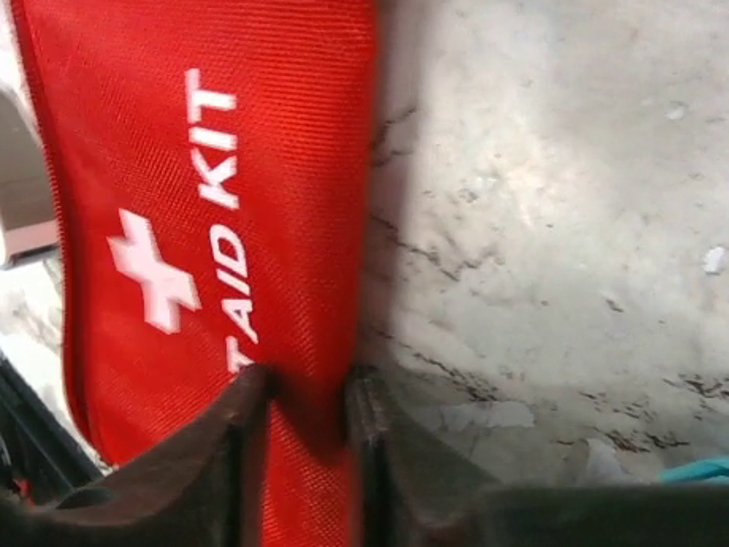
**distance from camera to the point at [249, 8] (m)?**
0.113 m

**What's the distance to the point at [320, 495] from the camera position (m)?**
0.149 m

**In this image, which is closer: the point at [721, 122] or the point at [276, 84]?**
The point at [721, 122]

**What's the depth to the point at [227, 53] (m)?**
0.118 m

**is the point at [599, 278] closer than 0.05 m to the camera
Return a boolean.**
False

